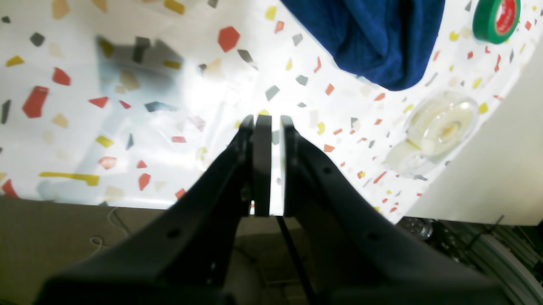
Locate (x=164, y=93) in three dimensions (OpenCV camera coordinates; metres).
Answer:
(-0.067, -0.037, 0.146)

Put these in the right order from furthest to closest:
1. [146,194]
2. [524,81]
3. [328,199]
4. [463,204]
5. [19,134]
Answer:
[463,204]
[524,81]
[146,194]
[19,134]
[328,199]

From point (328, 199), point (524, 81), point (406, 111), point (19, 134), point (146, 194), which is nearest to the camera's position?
point (328, 199)

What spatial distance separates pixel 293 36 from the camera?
0.153m

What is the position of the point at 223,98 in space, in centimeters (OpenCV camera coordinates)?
(-3.3, -3.8, 16.0)

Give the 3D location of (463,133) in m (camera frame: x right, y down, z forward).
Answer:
(0.207, -0.021, 0.249)

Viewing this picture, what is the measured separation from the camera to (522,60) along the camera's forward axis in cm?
25.2

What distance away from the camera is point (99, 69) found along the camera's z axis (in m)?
0.127

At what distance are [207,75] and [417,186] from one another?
0.300m

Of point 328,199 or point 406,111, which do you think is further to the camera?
point 406,111

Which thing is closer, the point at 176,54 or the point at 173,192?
the point at 176,54

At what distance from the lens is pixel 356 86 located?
0.194 metres

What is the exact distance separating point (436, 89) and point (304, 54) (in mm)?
156

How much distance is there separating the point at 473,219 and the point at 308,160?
0.615 metres

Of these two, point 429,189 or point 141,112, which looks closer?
point 141,112

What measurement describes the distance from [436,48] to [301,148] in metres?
0.192

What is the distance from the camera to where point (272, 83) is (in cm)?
16.6

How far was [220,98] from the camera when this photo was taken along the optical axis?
0.160 meters

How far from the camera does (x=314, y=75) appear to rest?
0.175 meters

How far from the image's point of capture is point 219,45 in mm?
141

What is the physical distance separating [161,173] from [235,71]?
0.092 metres

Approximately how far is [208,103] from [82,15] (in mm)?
76

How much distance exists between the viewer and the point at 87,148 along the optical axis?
146 millimetres
